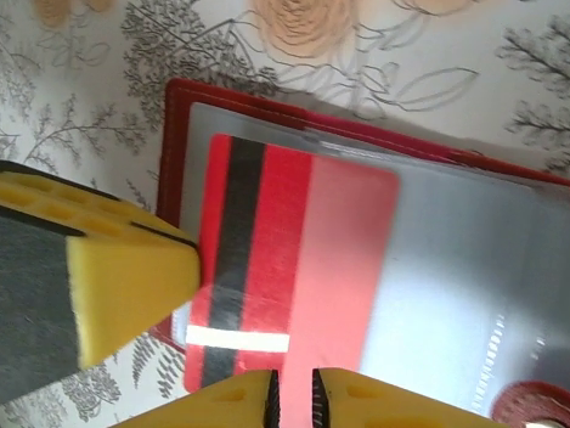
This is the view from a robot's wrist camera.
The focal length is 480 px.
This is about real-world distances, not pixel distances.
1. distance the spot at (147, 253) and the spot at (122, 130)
approximately 9.3 centimeters
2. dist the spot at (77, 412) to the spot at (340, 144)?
approximately 24.7 centimeters
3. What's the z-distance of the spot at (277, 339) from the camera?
approximately 13.9 centimeters
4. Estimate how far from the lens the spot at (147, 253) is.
approximately 12.7 centimeters
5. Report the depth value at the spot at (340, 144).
approximately 12.8 centimeters
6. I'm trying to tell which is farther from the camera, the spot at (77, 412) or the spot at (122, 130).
the spot at (77, 412)
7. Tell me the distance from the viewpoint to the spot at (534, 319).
approximately 10.1 centimeters
